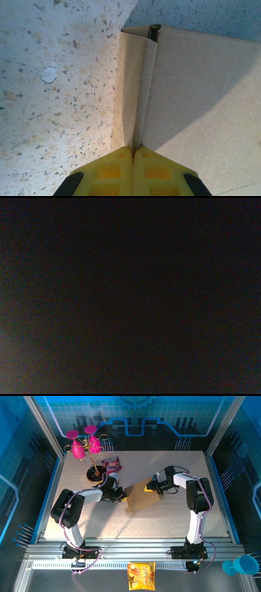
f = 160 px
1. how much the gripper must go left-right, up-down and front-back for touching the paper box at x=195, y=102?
Right by 3.9 cm, up by 2.6 cm, forward by 1.9 cm.
